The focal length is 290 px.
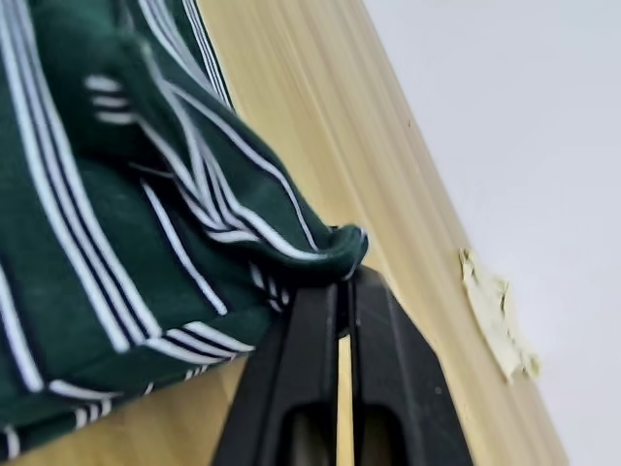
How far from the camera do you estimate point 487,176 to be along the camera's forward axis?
0.565 meters

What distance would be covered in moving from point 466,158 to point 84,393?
0.644 metres

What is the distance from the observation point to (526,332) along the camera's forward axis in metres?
0.551

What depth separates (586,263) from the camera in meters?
0.509

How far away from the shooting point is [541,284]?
1.781 ft

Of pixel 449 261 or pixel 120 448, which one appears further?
pixel 449 261

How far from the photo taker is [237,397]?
57 mm

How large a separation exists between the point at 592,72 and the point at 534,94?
0.290 feet

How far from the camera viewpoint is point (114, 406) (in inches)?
4.05

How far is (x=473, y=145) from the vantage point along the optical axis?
570 mm

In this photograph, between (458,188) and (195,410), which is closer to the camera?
(195,410)

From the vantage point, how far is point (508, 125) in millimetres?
541

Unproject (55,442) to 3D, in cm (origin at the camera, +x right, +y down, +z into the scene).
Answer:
(-9.0, 6.6, 9.9)

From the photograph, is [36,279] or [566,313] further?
[566,313]

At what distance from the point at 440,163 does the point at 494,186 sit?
110 millimetres

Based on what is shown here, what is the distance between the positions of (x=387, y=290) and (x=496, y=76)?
651 millimetres

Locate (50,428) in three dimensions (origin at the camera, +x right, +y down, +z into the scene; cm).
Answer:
(-8.6, 5.8, 9.3)

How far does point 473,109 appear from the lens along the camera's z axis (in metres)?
0.565

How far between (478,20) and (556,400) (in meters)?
0.717

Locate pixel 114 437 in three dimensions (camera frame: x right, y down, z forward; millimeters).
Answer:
(-74, 69, 107)

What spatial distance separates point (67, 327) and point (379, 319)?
4.12 inches
